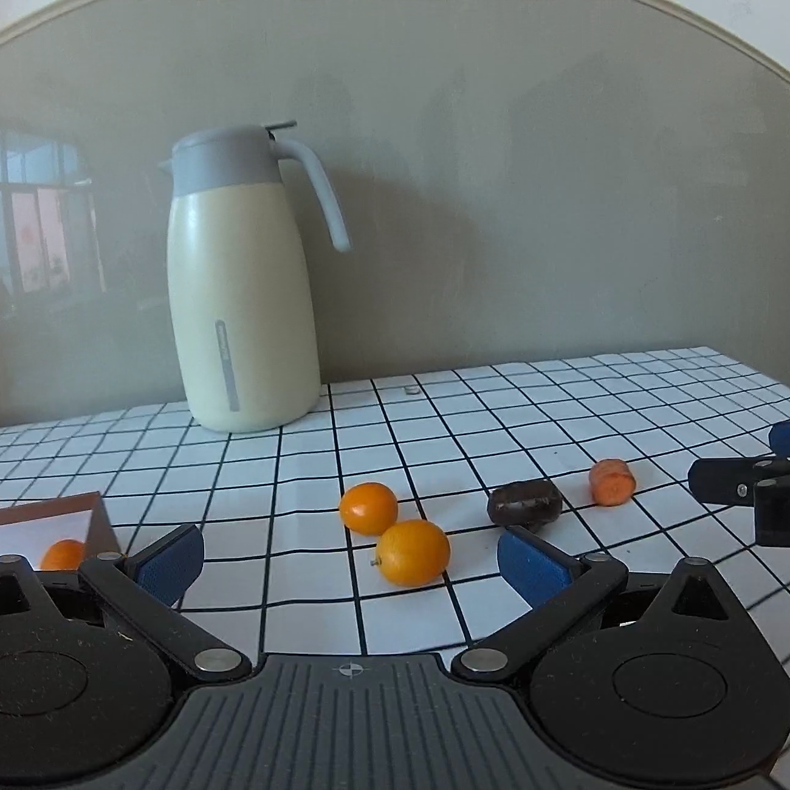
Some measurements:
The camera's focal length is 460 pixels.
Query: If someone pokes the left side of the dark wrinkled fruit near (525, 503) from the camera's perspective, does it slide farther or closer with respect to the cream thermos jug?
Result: farther
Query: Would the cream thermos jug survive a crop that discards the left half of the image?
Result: no
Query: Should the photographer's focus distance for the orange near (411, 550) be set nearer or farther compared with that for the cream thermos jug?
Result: nearer
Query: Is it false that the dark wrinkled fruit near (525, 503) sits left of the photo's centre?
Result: yes
